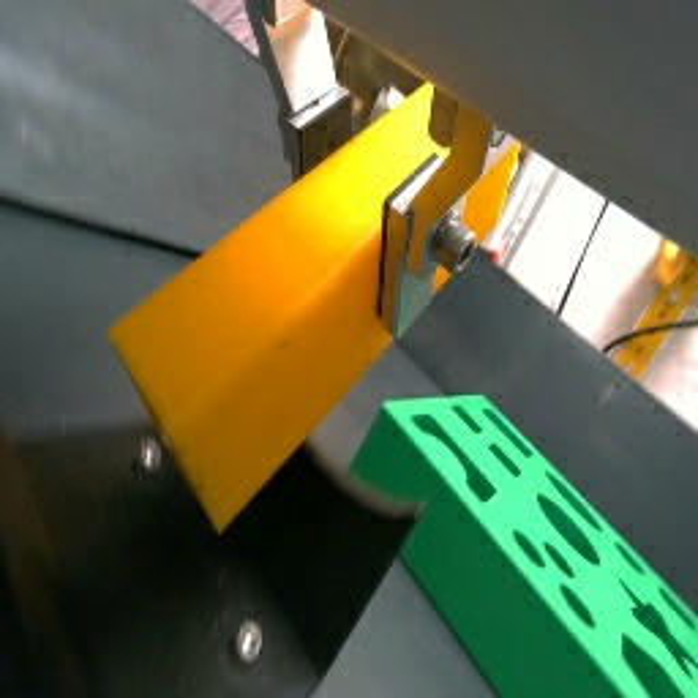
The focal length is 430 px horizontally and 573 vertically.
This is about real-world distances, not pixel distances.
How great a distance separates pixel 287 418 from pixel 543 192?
605 millimetres

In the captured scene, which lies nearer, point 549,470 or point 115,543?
point 115,543

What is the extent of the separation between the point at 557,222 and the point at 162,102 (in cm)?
53.6

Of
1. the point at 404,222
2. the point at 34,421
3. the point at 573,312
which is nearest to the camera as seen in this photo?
the point at 404,222

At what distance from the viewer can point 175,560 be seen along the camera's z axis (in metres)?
0.165

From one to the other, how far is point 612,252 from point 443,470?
0.482 m

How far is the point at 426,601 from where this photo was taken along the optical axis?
0.822 feet

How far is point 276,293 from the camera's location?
0.105 metres

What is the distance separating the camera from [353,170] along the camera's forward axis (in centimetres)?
12.8

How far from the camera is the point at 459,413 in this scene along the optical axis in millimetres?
379

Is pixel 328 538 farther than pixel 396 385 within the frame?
No

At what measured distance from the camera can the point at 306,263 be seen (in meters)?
0.110

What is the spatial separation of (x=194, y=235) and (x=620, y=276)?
54.7 cm

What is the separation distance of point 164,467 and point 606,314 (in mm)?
591

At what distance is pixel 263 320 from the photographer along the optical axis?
102 millimetres

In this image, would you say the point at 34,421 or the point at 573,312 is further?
the point at 573,312

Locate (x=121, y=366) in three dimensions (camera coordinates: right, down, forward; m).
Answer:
(-0.123, 0.007, 0.236)

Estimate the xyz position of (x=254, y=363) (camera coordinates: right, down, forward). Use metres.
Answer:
(-0.020, 0.003, 0.099)

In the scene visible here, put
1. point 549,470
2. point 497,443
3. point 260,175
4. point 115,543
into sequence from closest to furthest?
1. point 115,543
2. point 497,443
3. point 549,470
4. point 260,175

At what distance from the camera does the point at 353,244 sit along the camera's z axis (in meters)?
0.113

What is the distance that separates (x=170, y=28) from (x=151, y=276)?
20.7 centimetres

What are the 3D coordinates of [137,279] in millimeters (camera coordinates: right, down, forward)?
(-151, -39, 313)

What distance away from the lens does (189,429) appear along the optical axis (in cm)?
9.2
